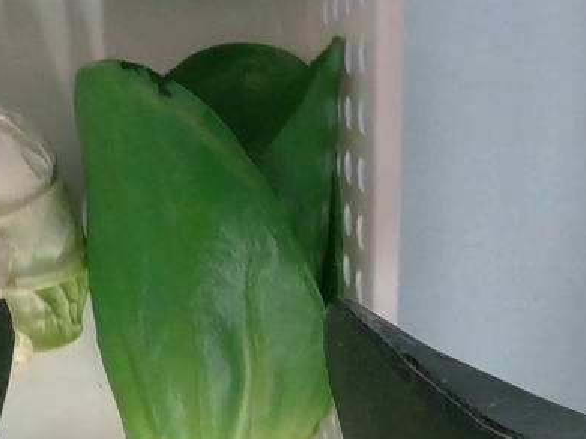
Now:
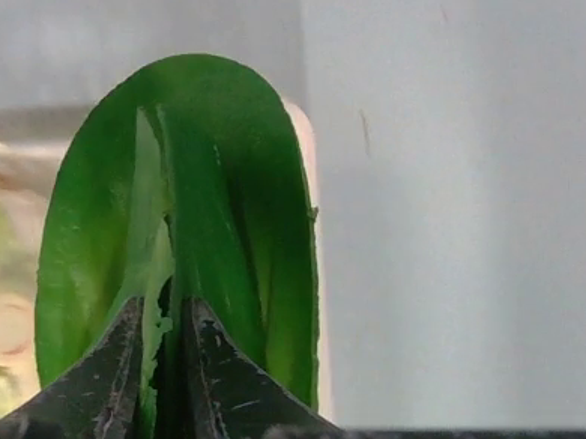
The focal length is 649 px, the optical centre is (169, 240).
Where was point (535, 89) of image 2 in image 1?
out of view
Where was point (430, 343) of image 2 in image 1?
[543, 258]
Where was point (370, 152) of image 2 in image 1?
out of view
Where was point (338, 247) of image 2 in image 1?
[417, 108]
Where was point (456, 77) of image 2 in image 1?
out of view
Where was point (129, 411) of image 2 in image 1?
on the gripper
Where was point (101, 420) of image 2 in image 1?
on the gripper
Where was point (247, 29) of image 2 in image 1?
out of view
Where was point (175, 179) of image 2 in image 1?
moved
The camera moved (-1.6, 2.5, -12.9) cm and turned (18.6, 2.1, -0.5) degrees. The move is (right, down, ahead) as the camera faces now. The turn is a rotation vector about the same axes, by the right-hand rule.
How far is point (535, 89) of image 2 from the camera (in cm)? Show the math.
In image 1: out of view, so can't triangulate
Depth by eye ≈ 36.1 cm
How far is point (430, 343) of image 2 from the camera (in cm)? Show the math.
In image 1: (543, 258)
Lens distortion: small
Without the rotation = (543, 258) rotated by (-18.6, -2.1, 0.5) degrees = (534, 479)
Parallax in y = 479 − 343 = 136 px
Pixels from centre = 479 − 240 = 239 px
Depth = (focal length × move down − pixels from centre × move ahead) / parallax = (649 × 2.5 − 239 × (-12.9)) / 136 = (1622.5 − (-3083.1)) / 136 = 4705.6 / 136 = 34.6 cm
